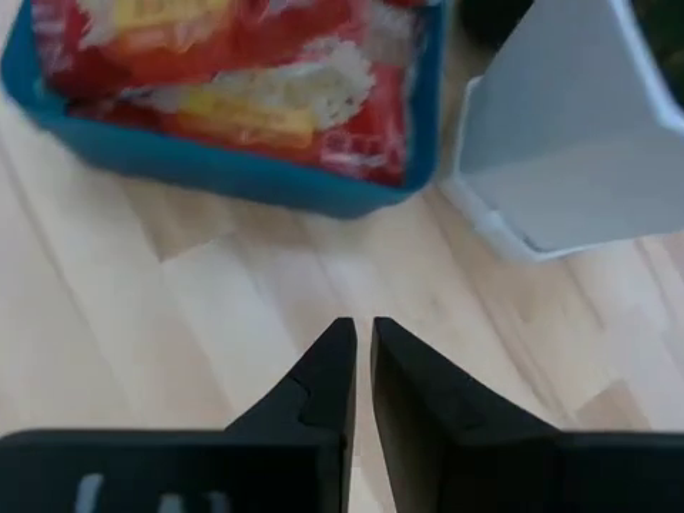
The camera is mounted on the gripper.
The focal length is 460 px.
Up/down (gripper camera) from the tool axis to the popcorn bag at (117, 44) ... up
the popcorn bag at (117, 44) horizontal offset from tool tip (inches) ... left: 3.7
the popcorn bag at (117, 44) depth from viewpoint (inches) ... 7.4
